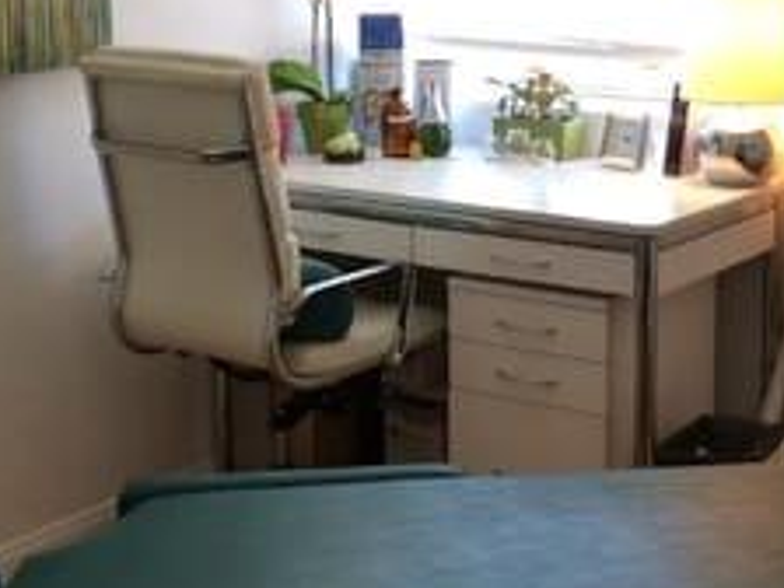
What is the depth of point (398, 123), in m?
3.84
